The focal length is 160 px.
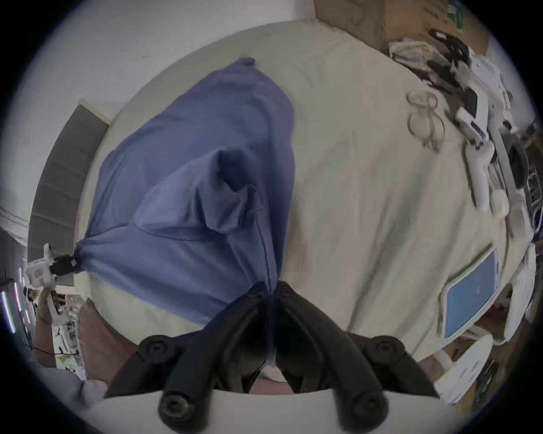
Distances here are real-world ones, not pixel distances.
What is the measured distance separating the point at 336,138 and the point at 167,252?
235 millimetres

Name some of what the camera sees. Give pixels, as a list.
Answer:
- shirt (191,176)
- tablet (470,293)

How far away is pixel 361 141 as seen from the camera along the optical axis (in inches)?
6.00

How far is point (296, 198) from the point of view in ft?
0.51

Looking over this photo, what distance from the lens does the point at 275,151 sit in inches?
6.49

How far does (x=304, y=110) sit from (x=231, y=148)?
0.11 meters

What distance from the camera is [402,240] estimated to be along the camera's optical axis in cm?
11.9

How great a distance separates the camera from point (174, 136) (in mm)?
201

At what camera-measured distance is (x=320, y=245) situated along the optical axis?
0.14m

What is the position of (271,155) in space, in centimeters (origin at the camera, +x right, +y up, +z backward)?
(0.0, 6.7, -16.4)

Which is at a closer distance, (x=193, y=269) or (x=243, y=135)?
(x=193, y=269)

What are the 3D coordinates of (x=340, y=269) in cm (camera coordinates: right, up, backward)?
(6.1, -4.6, -12.9)

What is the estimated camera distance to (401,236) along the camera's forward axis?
12.0 cm

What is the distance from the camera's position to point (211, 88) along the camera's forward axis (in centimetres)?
21.7

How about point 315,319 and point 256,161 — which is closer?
point 315,319

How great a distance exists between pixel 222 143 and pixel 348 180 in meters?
0.15

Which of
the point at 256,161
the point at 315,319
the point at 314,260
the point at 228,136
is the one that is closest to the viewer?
the point at 315,319

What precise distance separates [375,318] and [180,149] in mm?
308
